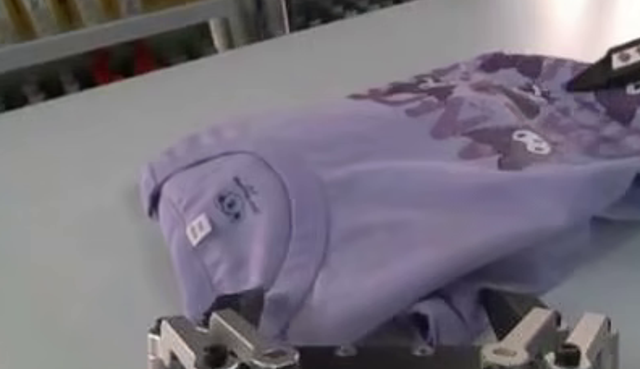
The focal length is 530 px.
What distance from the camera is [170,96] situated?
474 millimetres

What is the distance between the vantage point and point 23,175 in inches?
15.45

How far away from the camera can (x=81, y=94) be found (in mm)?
491

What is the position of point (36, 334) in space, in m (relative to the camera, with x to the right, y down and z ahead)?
(-0.139, 0.073, 0.269)

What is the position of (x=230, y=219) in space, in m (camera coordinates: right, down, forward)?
(-0.043, 0.017, 0.259)

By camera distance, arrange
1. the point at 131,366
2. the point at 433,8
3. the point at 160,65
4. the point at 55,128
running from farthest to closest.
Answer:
the point at 160,65, the point at 433,8, the point at 55,128, the point at 131,366

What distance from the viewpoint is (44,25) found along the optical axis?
940mm

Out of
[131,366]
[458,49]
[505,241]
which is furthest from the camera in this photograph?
[458,49]

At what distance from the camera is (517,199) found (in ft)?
0.761

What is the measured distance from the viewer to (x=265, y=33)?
102.3 cm

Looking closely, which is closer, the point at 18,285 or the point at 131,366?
the point at 131,366

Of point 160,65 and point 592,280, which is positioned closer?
point 592,280

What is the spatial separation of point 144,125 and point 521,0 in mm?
441

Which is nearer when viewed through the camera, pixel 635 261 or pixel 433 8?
pixel 635 261

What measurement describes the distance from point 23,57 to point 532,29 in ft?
2.730

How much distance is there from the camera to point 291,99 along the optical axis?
44.5 cm

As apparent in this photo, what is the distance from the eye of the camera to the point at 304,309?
0.789ft

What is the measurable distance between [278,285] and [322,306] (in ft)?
0.086

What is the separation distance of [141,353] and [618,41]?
480 millimetres

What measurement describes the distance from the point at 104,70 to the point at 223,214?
954mm

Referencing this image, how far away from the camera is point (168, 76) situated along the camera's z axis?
0.509 m

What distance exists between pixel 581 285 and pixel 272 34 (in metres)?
0.858

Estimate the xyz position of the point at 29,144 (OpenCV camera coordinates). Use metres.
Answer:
(-0.228, -0.031, 0.427)
